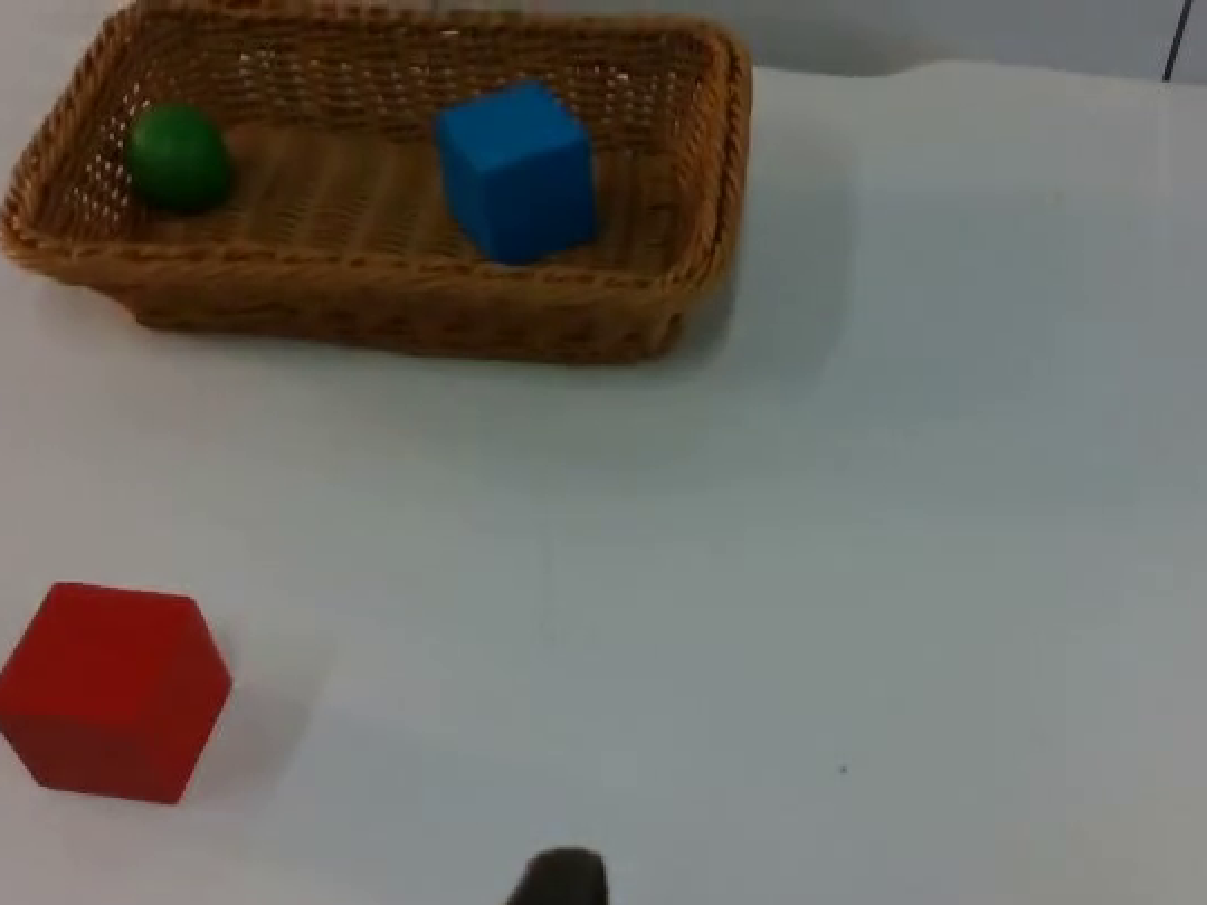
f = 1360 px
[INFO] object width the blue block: 6.6 cm.
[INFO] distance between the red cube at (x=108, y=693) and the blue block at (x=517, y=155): 27.4 cm.
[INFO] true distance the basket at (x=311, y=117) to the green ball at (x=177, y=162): 8.8 cm.
